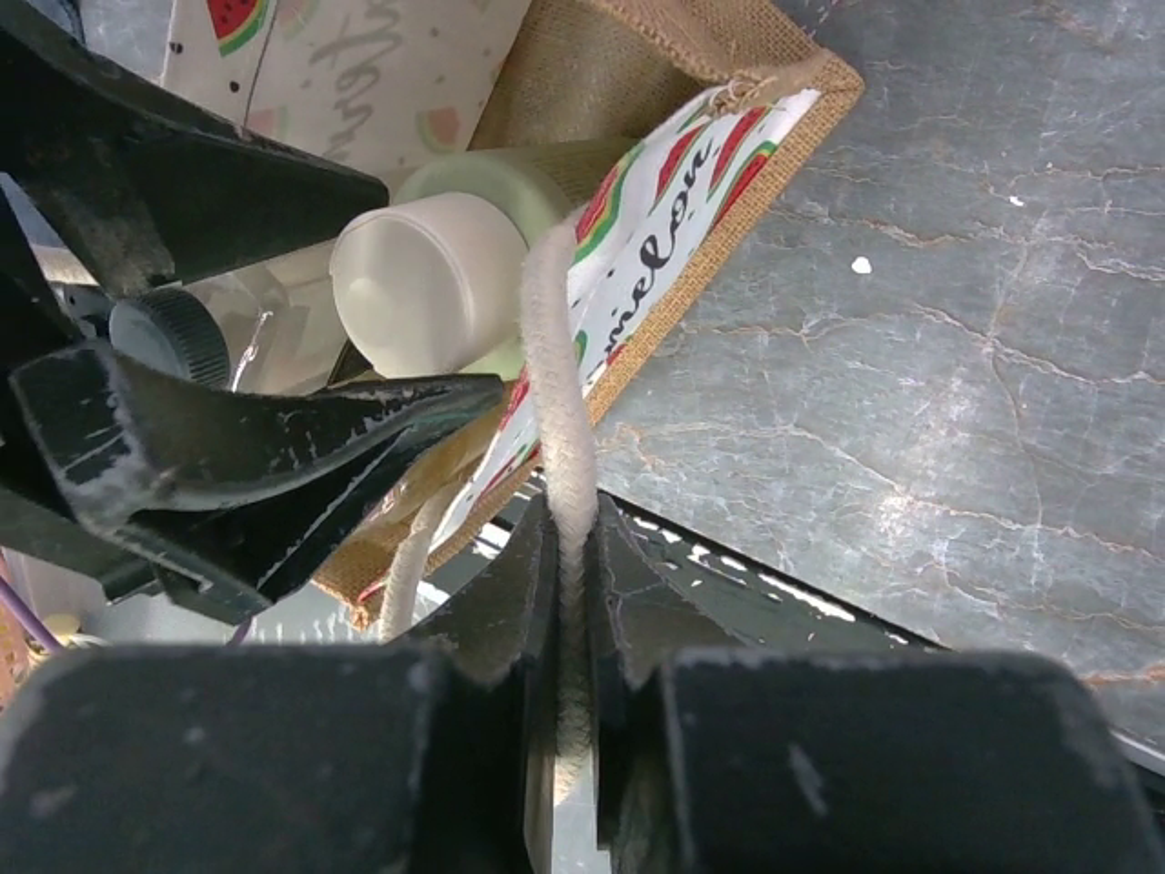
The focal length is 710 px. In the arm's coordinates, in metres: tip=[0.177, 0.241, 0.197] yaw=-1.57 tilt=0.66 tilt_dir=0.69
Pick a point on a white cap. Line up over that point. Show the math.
White cap: at (426, 272)
Spot straight below the gripper: (768, 328)
Error right in the image ≈ -0.054 m
Error up in the image ≈ 0.044 m
Image right, in the arm's axes = (cos(yaw), sin(yaw)) = (cos(-1.57), sin(-1.57)) = (0.001, -1.000)
Image up, in the arm's axes = (-sin(yaw), cos(yaw)) = (1.000, 0.001)
Move = error right × image right + error up × image up = -0.054 × (0.001, -1.000) + 0.044 × (1.000, 0.001) = (0.044, 0.054) m
New position = tip + move = (0.177, 0.241) + (0.044, 0.054) = (0.221, 0.295) m
Distance to move = √(0.044² + 0.054²) = 0.070 m
Already lined up (within 0.02 m)? 0.070 ≥ 0.02, so no
